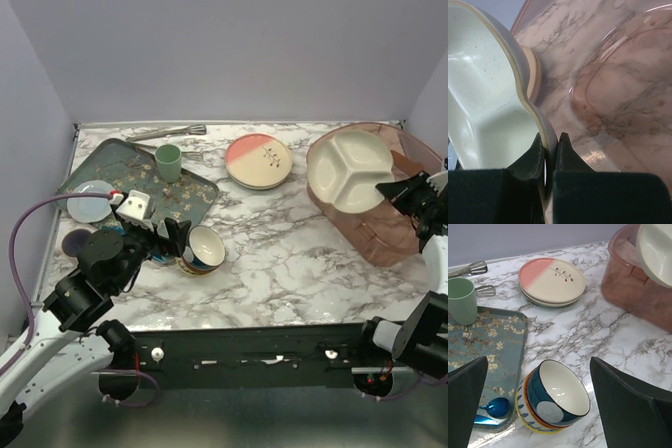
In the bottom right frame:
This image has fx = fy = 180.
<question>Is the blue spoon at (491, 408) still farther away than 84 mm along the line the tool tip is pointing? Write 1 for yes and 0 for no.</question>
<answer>0</answer>
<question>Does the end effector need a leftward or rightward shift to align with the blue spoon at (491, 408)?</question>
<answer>left</answer>
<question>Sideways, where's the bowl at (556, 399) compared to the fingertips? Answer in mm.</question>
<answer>22 mm to the right</answer>
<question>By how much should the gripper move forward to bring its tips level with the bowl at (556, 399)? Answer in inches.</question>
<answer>approximately 0.9 in</answer>
